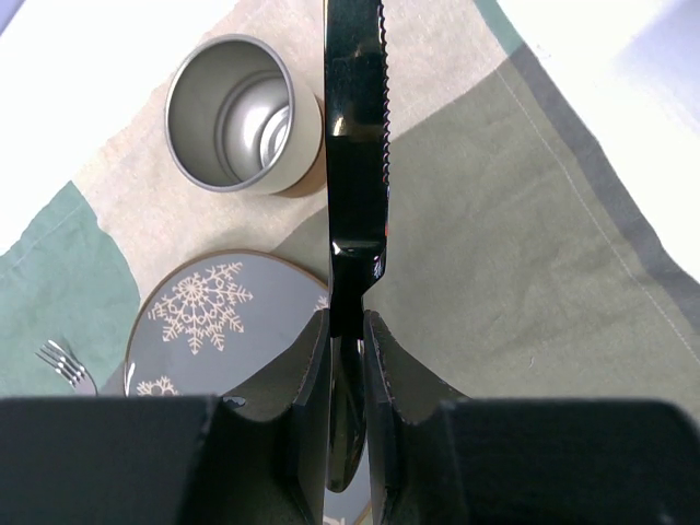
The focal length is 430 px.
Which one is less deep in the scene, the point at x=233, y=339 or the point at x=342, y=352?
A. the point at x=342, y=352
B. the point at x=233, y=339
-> A. the point at x=342, y=352
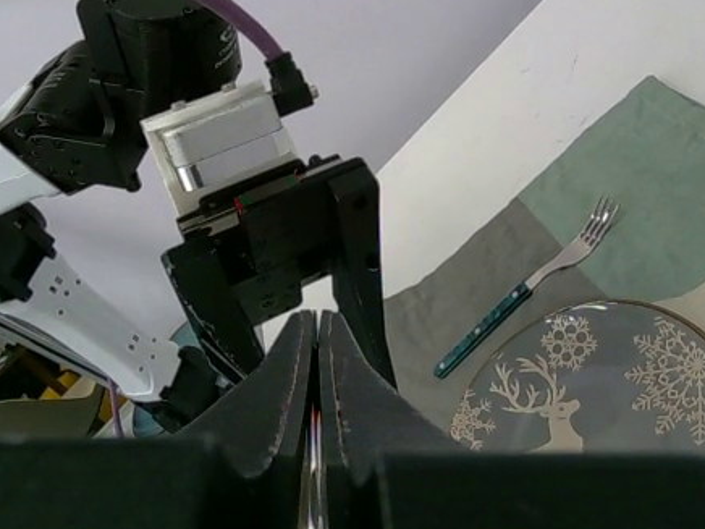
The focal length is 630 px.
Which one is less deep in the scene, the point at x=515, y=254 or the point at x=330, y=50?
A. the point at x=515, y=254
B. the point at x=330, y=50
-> A. the point at x=515, y=254
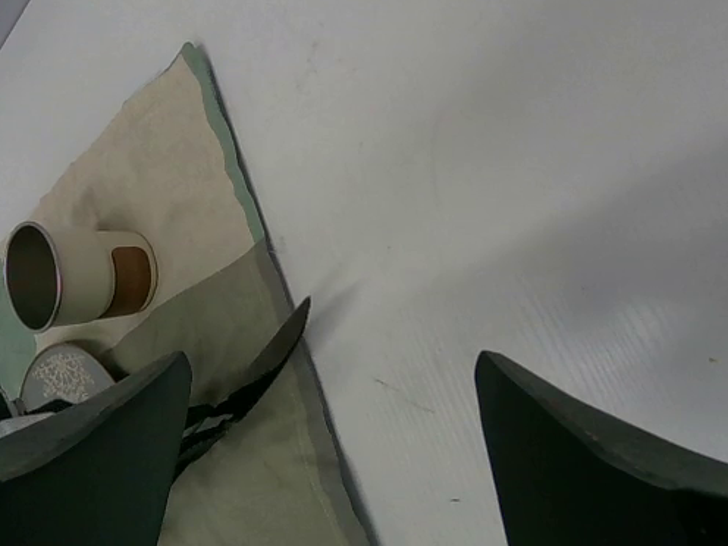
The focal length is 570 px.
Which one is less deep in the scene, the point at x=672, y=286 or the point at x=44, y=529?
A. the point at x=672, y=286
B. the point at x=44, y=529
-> B. the point at x=44, y=529
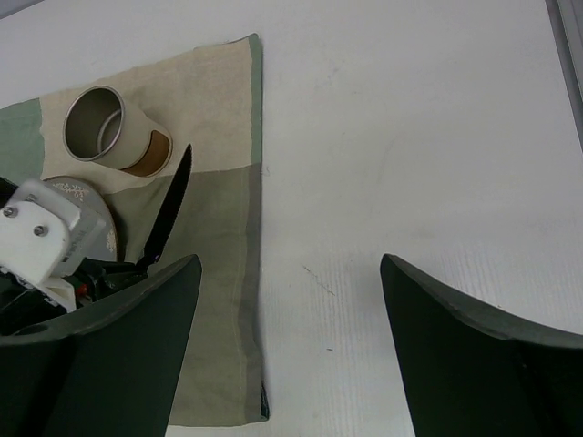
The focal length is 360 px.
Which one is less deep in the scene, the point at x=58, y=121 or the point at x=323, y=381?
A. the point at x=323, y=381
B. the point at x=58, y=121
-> A. the point at x=323, y=381
